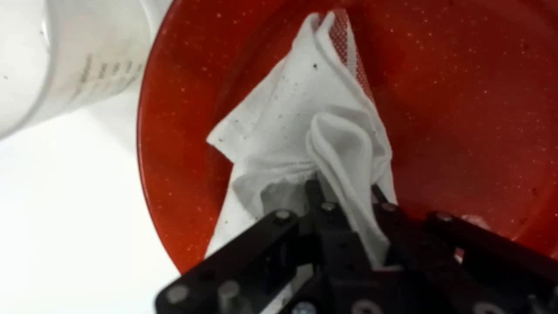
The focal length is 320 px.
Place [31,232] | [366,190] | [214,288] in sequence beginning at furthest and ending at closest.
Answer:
[31,232] > [366,190] > [214,288]

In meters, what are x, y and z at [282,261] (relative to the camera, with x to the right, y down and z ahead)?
(0.001, 0.038, 0.116)

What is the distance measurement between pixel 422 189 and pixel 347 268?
0.373 feet

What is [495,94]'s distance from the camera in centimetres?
16.5

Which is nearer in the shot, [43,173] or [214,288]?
[214,288]

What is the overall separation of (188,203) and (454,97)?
0.151m

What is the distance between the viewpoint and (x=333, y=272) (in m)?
0.086

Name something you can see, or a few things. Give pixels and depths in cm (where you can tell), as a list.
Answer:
- tea towel (288,126): 14.4 cm
- clear measuring cup (102,58)

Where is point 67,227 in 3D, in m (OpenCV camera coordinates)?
(-0.141, 0.047, 0.214)

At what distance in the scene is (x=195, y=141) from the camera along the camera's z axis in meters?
0.164

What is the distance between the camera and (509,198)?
18.6 centimetres

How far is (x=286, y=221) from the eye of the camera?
11.6 centimetres

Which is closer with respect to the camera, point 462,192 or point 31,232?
point 462,192

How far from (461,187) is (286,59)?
12.4 cm

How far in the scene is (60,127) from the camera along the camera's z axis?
19.3 centimetres

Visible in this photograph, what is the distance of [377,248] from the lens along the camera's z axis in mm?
110

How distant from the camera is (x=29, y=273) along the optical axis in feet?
0.746

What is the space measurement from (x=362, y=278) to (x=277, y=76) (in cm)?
9.8
